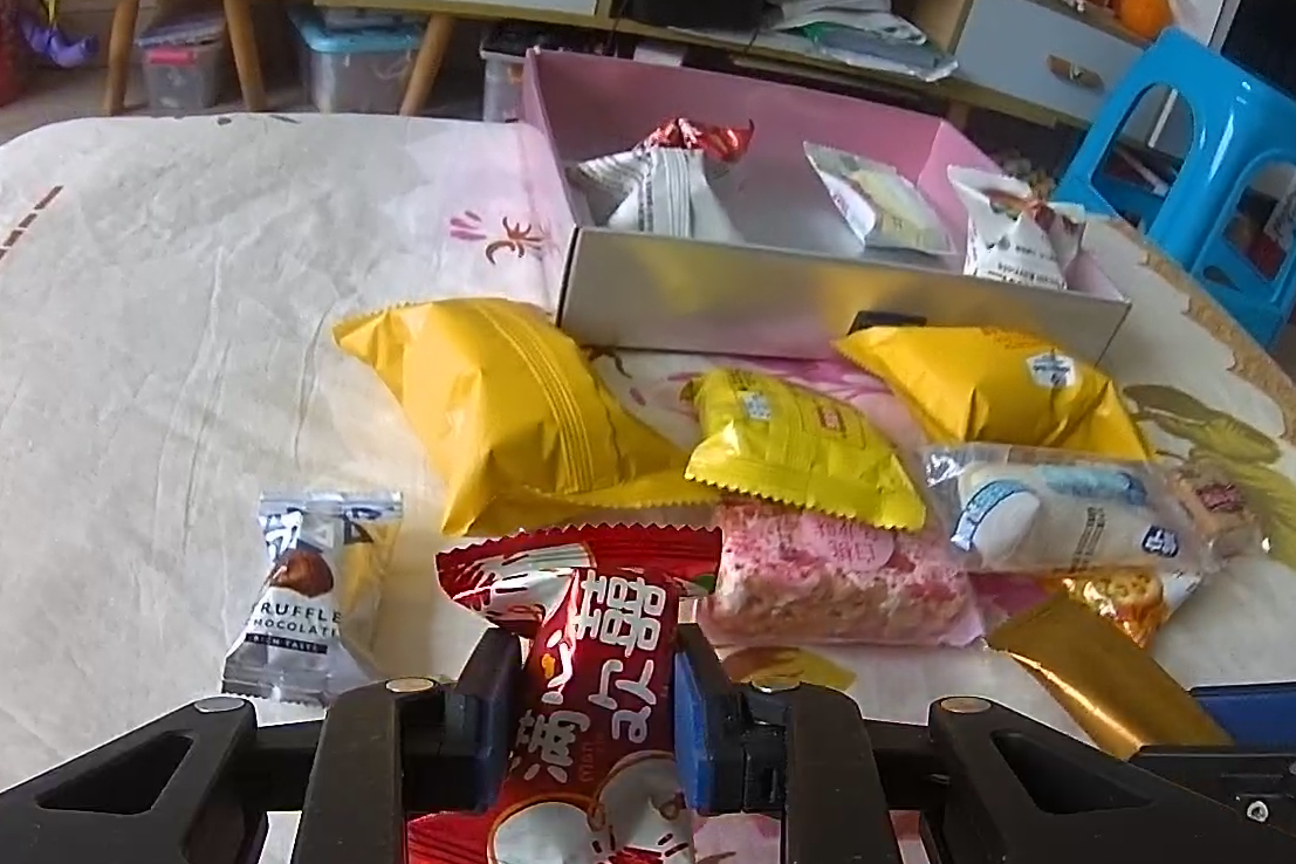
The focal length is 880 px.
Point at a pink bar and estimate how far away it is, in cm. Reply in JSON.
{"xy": [836, 587], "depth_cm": 21.9}
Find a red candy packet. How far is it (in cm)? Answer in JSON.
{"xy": [590, 680], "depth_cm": 12.7}
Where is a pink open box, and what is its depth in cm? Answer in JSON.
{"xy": [836, 300], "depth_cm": 30.9}
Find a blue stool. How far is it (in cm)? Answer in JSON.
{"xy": [1211, 165], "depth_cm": 94.2}
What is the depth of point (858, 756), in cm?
8.4
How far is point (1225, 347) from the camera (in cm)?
44.7
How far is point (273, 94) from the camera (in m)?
1.14
